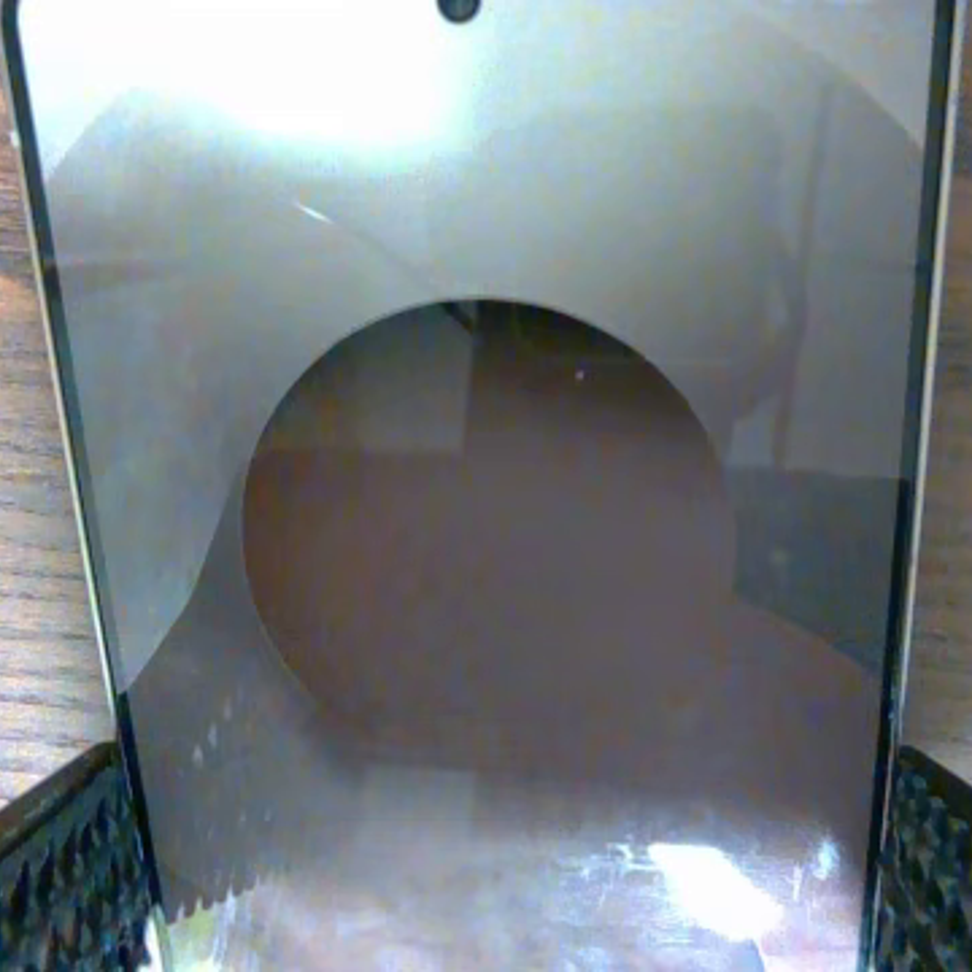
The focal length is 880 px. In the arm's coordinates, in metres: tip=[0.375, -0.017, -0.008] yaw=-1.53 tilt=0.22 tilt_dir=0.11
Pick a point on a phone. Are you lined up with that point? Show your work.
Phone: pixel (517, 541)
Going straight down, the gripper lands at: (514, 797)
Offset right in the image: about 0.000 m
Offset up in the image: about 0.029 m
Image right, in the arm's axes = (cos(yaw), sin(yaw)) = (cos(-1.53), sin(-1.53)) = (0.041, -0.999)
Image up, in the arm's axes = (-sin(yaw), cos(yaw)) = (0.999, 0.041)
Move = offset right * image right + offset up * image up = 0.000 * (0.041, -0.999) + 0.029 * (0.999, 0.041) = (0.029, 0.001) m
New position = tip + move = (0.375, -0.017) + (0.029, 0.001) = (0.404, -0.016) m
Distance to move = sqrt(0.029^2 + 0.001^2) = 0.029 m
Lined up (within 0.02 m)? 0.029 >= 0.02, so no
